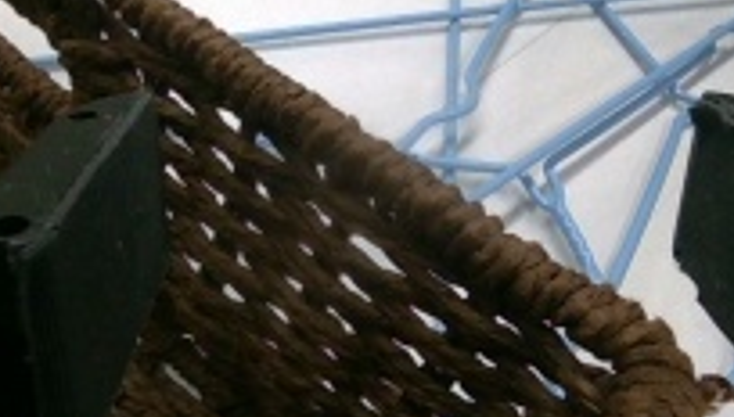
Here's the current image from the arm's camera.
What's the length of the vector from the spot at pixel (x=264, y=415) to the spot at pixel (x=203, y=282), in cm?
4.5 centimetres
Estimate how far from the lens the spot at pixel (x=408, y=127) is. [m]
0.309 metres
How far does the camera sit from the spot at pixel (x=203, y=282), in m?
0.184 metres
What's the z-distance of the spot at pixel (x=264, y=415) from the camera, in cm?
20.6 centimetres
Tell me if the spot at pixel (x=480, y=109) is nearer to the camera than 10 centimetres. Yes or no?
No
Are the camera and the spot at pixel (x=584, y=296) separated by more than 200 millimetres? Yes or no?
No
